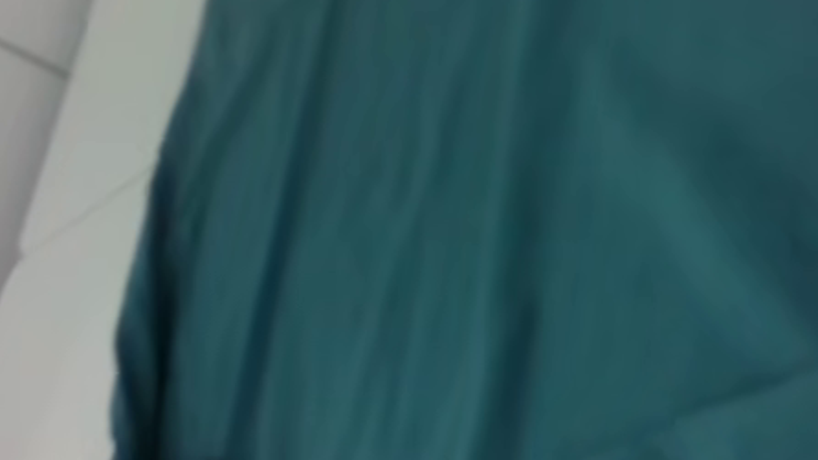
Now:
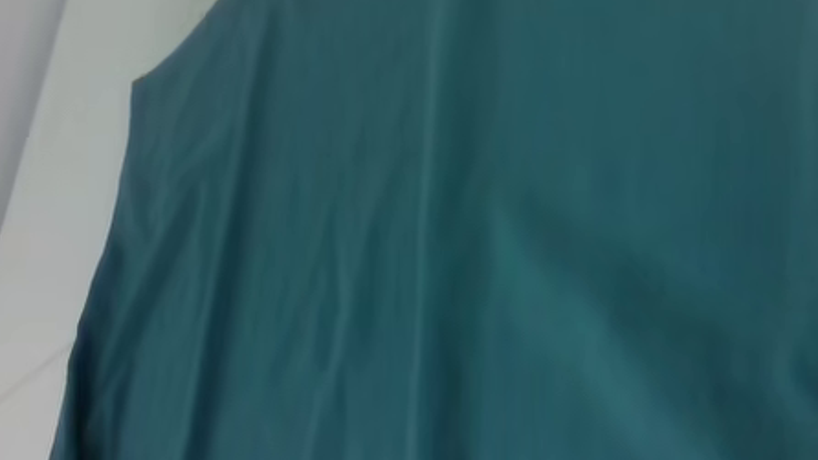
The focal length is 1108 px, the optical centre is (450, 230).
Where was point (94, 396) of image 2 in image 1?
[171, 220]
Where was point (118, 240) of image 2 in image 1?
[198, 74]
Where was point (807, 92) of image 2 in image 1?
out of view
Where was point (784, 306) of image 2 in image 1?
out of view
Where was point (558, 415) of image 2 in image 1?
[629, 260]
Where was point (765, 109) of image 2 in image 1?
out of view
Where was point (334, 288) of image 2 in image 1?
[415, 132]
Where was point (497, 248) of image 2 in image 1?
[581, 102]
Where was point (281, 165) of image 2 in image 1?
[367, 11]
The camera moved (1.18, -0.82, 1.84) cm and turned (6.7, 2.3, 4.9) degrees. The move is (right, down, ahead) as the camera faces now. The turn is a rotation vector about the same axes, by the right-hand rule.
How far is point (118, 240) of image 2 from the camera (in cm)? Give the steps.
Same point in image 1: (198, 74)
Lens distortion: small
Without the rotation = (198, 74) rotated by (-6.7, -2.3, -4.9) degrees = (146, 227)
Shift in x = 146 - 118 = 28 px
Pixels from centre = 146 - 450 = -304 px
Depth = (focal length * move right - pixels from centre * move ahead) / shift = (1108 * 1.18 - (-304) * 1.84) / 28 = (1307.44 - (-559.36)) / 28 = 1866.8 / 28 = 66.7 cm
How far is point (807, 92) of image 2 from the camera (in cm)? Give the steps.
Same point in image 1: out of view, so can't triangulate
Estimated depth ~ 28.0 cm
